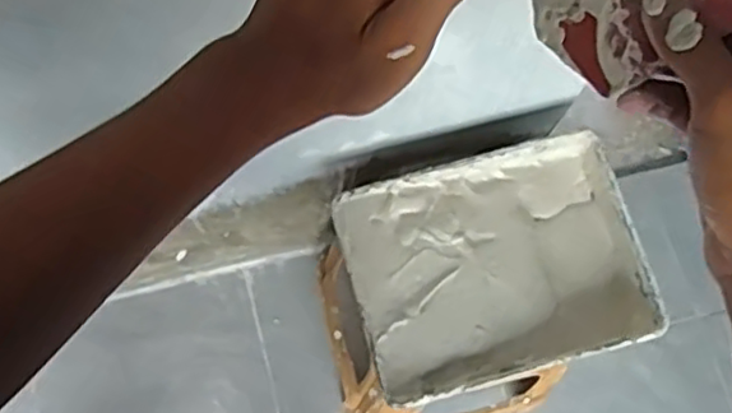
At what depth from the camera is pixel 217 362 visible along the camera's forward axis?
140.7 centimetres

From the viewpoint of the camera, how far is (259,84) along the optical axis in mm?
308

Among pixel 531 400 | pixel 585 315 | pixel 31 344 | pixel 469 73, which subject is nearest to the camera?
pixel 31 344

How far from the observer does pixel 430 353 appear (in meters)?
0.953

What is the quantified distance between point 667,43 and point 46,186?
240 millimetres

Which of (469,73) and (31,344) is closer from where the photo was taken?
(31,344)

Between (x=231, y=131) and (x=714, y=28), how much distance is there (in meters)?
0.191

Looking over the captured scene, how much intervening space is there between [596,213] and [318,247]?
0.549m

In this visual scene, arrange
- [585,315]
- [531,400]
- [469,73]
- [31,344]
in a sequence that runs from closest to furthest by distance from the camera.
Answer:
[31,344], [469,73], [585,315], [531,400]

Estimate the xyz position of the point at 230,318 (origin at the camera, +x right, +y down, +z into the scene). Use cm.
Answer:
(-24.2, 19.9, 142.9)

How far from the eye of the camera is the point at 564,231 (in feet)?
3.363

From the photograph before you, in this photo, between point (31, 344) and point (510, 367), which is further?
point (510, 367)

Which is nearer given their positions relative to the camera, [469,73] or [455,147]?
[469,73]

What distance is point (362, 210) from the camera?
39.36 inches

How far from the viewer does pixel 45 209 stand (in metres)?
0.299

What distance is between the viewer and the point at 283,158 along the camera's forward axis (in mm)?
1003

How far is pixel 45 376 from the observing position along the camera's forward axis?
54.03 inches

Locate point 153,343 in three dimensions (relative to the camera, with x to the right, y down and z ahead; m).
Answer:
(-0.372, 0.240, 1.406)

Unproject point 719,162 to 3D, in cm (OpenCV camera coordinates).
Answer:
(12.4, -1.5, 27.9)

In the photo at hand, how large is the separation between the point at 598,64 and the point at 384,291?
0.664 m

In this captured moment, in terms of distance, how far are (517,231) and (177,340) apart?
685mm

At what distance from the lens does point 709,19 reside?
309 millimetres

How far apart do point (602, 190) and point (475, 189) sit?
0.174 meters
